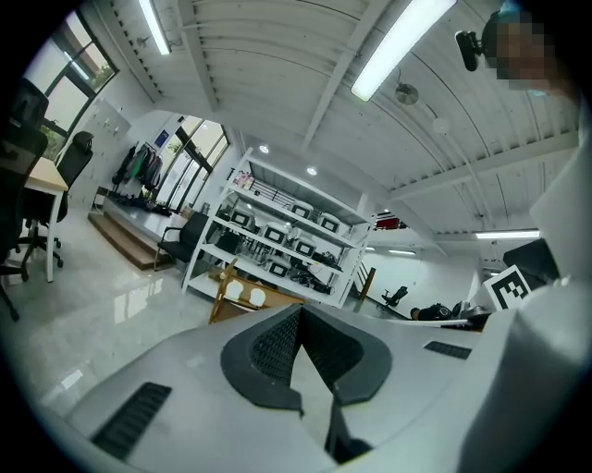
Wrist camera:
Do you think the surface at (185, 308) or the surface at (314, 137) is closer to the camera? Use a full sentence. Between the surface at (185, 308) and the surface at (314, 137), the one closer to the camera is the surface at (185, 308).
Do you think the surface at (188, 241) or the surface at (207, 153) is closer to the camera? Use a full sentence. Between the surface at (188, 241) and the surface at (207, 153), the one closer to the camera is the surface at (188, 241).
Do you think the surface at (321, 185) or the surface at (340, 159) is closer to the camera? Use a full sentence. Between the surface at (321, 185) and the surface at (340, 159), the one closer to the camera is the surface at (340, 159).
distance camera the surface at (336, 164)
Use a full sentence. The surface at (336, 164) appears at a camera distance of 7.5 feet.
What's the 3D distance the surface at (185, 308) to the surface at (336, 164)? Use a full sentence. The surface at (185, 308) and the surface at (336, 164) are 9.8 feet apart.
What's the distance between the surface at (314, 137) and the surface at (207, 153)? Use a full sentence. The surface at (207, 153) lies at a distance from the surface at (314, 137) of about 17.8 feet.
